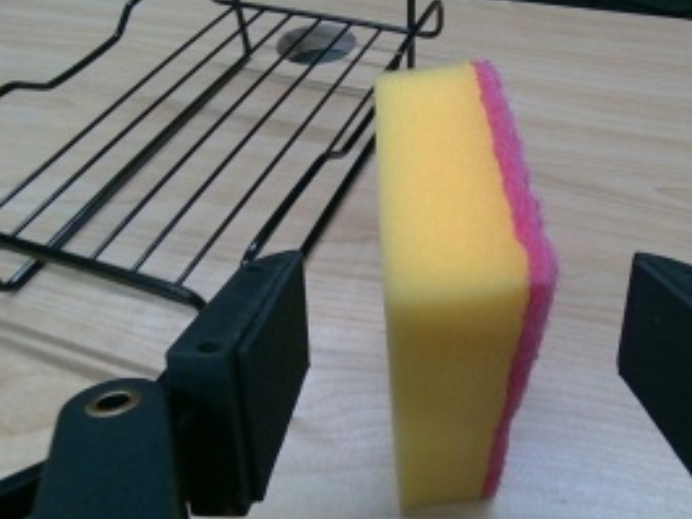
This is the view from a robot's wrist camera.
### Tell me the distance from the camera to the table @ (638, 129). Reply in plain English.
Looking through the camera, the table @ (638, 129) is about 28.1 centimeters away.

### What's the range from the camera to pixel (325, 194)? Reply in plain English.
In camera coordinates, pixel (325, 194) has a depth of 27.2 centimeters.

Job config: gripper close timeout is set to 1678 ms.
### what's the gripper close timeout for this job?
1678 ms

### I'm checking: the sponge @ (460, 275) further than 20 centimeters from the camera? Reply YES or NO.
NO

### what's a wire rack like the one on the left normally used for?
It's normally used to hold or organize items such as dishes or kitchenware.

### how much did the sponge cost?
Can't tell from the photo.

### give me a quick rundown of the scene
A yellow sponge with a pink scouring layer stands upright between two dark gripper jaws. Behind it to the left is a black wire rack, all on a light wood-grain surface.

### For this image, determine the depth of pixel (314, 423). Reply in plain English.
Pixel (314, 423) has a depth from the camera of 19.6 centimeters.

